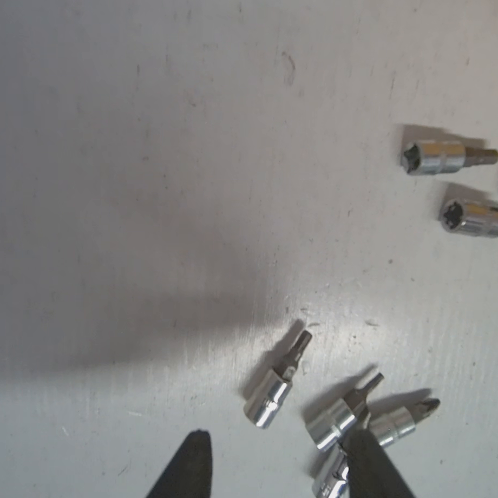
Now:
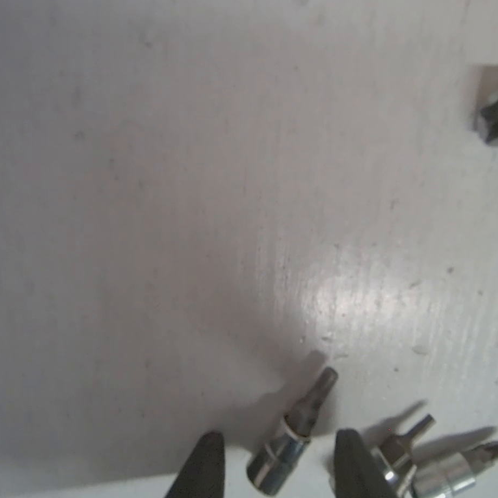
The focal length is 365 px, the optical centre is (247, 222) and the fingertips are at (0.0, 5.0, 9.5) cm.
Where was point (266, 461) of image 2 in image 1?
[259, 403]
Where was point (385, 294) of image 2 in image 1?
[345, 278]
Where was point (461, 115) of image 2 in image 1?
[391, 155]
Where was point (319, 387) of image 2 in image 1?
[298, 345]
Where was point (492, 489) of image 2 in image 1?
[432, 443]
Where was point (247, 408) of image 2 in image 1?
[246, 361]
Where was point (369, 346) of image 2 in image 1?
[335, 317]
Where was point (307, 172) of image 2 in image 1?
[292, 189]
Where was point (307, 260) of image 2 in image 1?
[291, 250]
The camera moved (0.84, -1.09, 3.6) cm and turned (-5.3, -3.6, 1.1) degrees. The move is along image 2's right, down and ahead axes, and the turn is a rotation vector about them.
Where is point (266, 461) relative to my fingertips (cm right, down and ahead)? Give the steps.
Match in image 1: (259, 403)
Lens distortion: small
With the camera's turn undone = (259, 403) rotated by (5.3, 3.6, -1.1) degrees = (284, 363)
Shift in y = 363 - 461 = -98 px
Pixels from centre = 363 - 222 = 141 px
Depth = (focal length × move down - pixels from centre × move ahead) / shift = (365 × (-1.09) - 141 × 3.6) / (-98) = (-397.85 - 507.6) / (-98) = -905.45 / (-98) = 9.2 cm
Right of the camera ≈ 0.5 cm
Down from the camera ≈ 5.7 cm
From the fingertips = (right, down, depth) - fingertips = (0.5, 5.7, 9.2) - (0.0, 5.0, 9.5) = (0.5, 0.7, -0.3) cm
If I closed now, would that point be between the fingertips? yes
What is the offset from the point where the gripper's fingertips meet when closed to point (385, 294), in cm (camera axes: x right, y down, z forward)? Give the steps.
Match in image 1: (345, 278)
Lens distortion: small
With the camera's turn undone = (345, 278) rotated by (5.3, 3.6, -1.1) degrees = (370, 242)
Shift in y = 242 - 294 = -52 px
Pixels from centre = 242 - 222 = 20 px
Depth = (focal length × move down - pixels from centre × move ahead) / shift = (365 × (-1.09) - 20 × 3.6) / (-52) = (-397.85 - 72) / (-52) = -469.85 / (-52) = 9.0 cm
Right of the camera = (x - centre x) × depth / focal length = (385 - 247) × 9.0 / 365 = 3.4 cm
Down from the camera = (y - centre y) × depth / focal length = (294 - 222) × 9.0 / 365 = 1.8 cm
From the fingertips = (right, down, depth) - fingertips = (3.4, 1.8, 9.0) - (0.0, 5.0, 9.5) = (3.4, -3.2, -0.5) cm
If I closed now, would that point be between the fingertips? no
